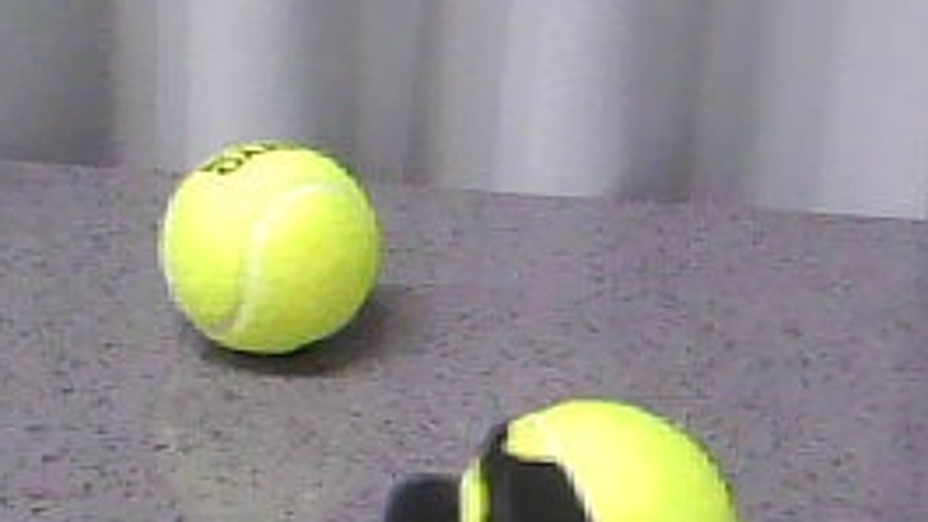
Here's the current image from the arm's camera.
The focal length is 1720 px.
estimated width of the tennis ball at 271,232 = 6.7 cm
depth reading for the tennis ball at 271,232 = 51.5 cm
